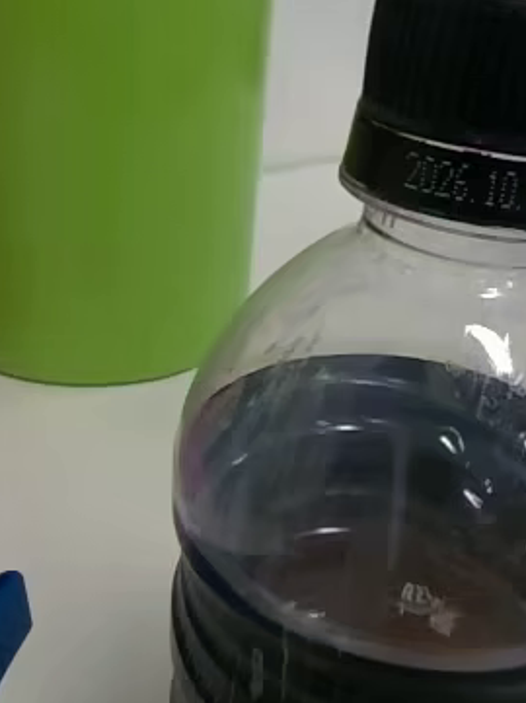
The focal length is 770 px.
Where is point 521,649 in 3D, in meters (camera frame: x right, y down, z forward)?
(0.029, 0.034, 0.083)

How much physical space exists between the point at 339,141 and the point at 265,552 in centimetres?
62.0

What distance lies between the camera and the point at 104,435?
31.4 centimetres

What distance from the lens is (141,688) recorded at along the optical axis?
0.697 feet

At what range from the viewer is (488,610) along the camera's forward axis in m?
0.083

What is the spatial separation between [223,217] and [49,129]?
3.24 inches

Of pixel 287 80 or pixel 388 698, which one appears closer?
pixel 388 698

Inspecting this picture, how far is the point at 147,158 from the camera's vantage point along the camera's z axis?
0.299 meters

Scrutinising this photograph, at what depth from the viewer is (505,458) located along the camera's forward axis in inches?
3.35

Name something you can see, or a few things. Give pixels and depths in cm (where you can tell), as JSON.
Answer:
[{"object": "bottle", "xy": [415, 585], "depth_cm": 8.4}, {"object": "black cap", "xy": [497, 98]}]

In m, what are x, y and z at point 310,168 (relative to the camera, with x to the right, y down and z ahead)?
(0.042, -0.157, 0.659)

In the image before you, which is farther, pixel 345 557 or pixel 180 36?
pixel 180 36

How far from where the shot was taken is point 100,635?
0.227 m

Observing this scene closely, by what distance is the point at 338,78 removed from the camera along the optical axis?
0.636 m

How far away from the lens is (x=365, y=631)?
0.084 m

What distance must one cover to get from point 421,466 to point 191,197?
249mm

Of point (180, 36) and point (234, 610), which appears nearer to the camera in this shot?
point (234, 610)
